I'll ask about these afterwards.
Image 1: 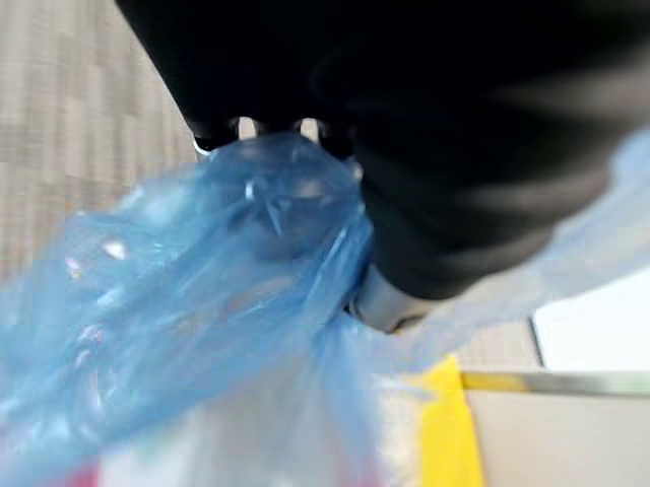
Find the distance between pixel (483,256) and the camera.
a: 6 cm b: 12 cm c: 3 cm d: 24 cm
a
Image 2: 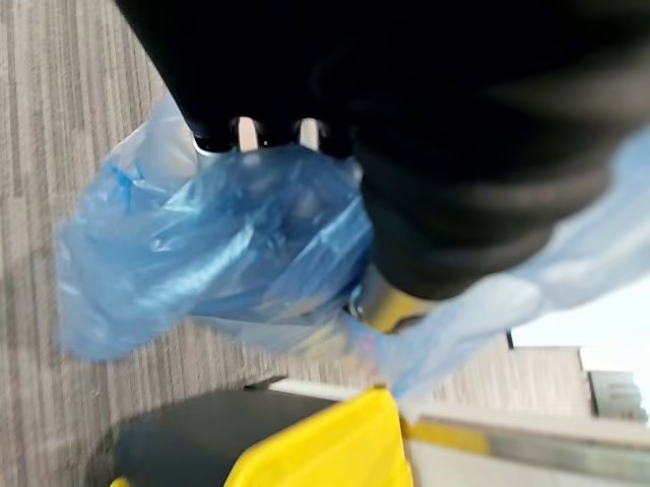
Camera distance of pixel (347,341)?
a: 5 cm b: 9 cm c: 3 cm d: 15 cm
d
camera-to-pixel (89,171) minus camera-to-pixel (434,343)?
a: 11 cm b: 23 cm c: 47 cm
c
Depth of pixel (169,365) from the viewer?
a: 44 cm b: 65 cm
b
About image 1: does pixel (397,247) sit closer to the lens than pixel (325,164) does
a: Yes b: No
a
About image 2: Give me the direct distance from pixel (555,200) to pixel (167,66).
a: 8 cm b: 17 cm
a
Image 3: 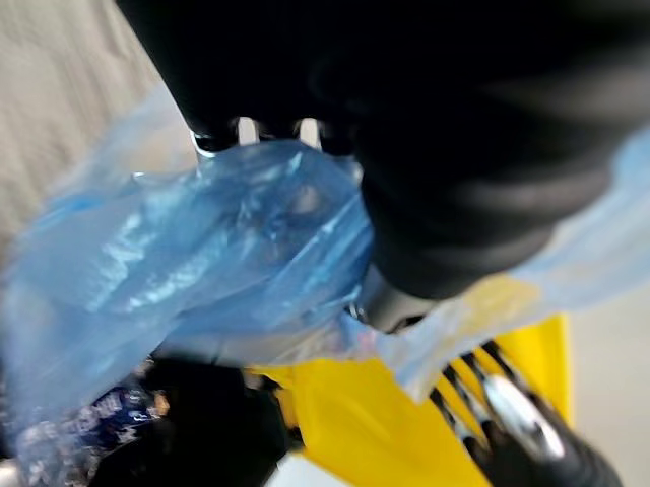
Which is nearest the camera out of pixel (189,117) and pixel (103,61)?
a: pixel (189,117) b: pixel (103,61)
a
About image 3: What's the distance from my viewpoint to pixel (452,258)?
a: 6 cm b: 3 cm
a
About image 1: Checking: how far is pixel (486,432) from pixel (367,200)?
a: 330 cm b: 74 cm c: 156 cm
b
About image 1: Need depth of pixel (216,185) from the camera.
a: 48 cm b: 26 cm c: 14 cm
c
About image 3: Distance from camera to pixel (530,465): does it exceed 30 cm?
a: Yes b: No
b
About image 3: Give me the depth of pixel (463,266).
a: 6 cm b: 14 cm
a
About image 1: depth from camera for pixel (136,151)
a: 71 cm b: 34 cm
a
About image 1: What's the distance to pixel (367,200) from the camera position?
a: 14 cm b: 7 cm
b
